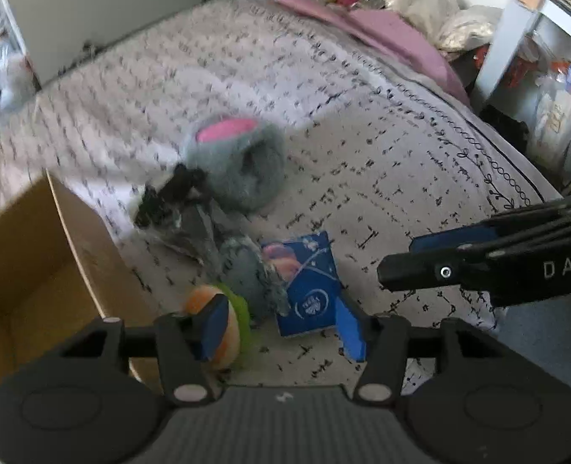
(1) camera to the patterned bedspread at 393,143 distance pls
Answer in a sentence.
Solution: The scene depth at the patterned bedspread at 393,143 is 33.5cm.
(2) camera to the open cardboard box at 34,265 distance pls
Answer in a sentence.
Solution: The scene depth at the open cardboard box at 34,265 is 21.3cm.
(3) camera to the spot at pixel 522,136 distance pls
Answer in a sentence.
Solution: The scene depth at the spot at pixel 522,136 is 64.7cm.
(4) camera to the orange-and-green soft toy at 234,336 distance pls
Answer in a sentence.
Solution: The scene depth at the orange-and-green soft toy at 234,336 is 19.9cm.
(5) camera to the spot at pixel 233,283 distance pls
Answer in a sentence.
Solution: The scene depth at the spot at pixel 233,283 is 22.8cm.
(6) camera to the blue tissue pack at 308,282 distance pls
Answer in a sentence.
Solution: The scene depth at the blue tissue pack at 308,282 is 22.7cm.
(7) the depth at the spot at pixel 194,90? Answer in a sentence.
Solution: The distance between the lens and the spot at pixel 194,90 is 37.4cm.
